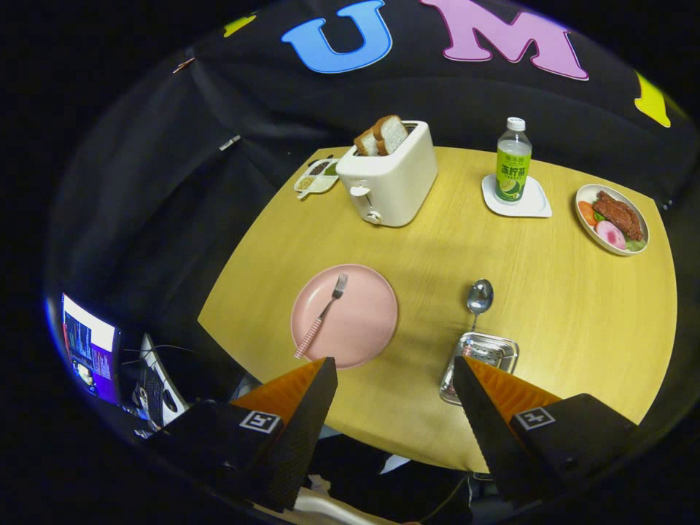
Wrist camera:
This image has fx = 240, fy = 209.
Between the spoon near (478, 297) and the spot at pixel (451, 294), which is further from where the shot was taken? The spot at pixel (451, 294) is further away.
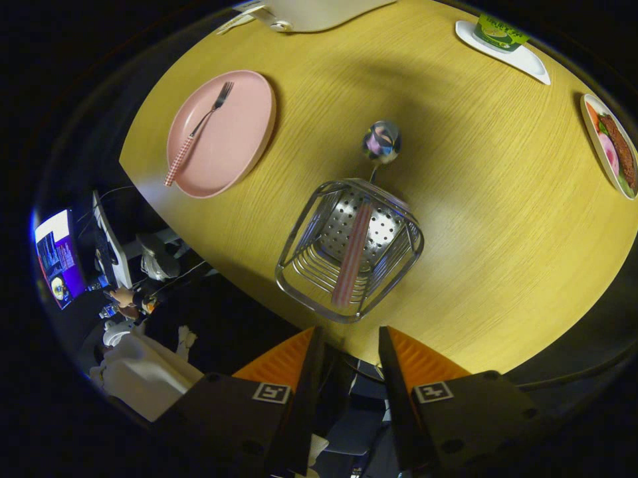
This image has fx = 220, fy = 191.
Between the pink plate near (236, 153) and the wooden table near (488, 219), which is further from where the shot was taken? The pink plate is further away.
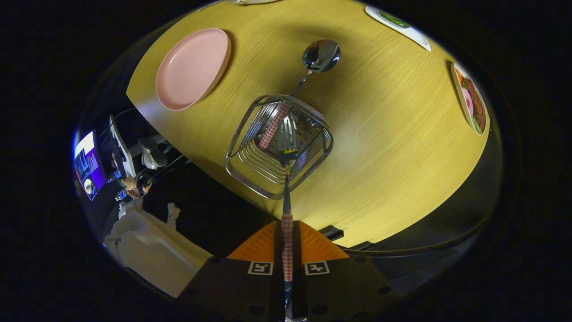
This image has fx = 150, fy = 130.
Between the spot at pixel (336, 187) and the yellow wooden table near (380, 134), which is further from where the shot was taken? The spot at pixel (336, 187) is further away.
